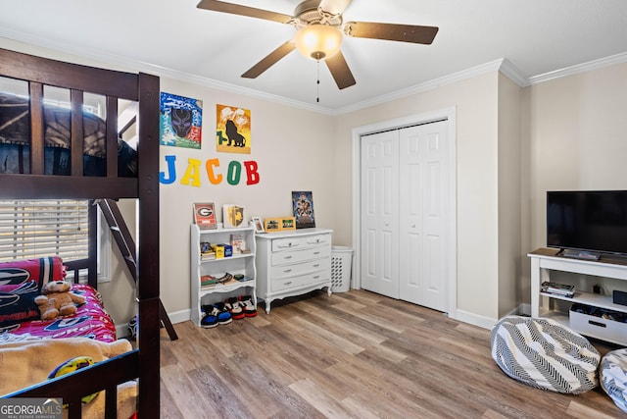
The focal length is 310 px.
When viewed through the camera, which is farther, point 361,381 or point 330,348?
point 330,348

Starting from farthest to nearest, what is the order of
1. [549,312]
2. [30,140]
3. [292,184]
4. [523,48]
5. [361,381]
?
[292,184]
[549,312]
[523,48]
[361,381]
[30,140]

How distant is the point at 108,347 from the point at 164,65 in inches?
96.7

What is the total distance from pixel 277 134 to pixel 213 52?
1.33 meters

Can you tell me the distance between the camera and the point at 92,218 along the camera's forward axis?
266 cm

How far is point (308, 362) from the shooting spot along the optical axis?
2350 millimetres

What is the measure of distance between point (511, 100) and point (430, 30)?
6.32ft

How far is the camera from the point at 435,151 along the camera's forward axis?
335cm

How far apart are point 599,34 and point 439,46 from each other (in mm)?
1123

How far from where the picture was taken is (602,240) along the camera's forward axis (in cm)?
257

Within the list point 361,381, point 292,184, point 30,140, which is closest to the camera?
point 30,140

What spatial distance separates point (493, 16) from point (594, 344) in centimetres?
270

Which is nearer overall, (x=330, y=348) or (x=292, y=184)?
(x=330, y=348)

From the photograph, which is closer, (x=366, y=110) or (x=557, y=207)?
(x=557, y=207)

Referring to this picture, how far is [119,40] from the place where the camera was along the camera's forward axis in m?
2.42

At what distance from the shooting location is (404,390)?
2020 mm

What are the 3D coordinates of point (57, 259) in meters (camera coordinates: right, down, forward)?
(-1.91, 0.37, 2.33)

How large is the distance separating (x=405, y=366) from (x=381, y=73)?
2.60 meters

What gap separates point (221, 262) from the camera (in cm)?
339

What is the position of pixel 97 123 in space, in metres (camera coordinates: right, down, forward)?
(-0.77, -0.31, 1.12)

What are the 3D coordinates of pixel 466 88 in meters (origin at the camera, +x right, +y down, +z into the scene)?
(1.49, -1.17, 3.04)

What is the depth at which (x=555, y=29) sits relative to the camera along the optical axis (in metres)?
2.25

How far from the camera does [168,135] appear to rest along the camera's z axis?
2.99m
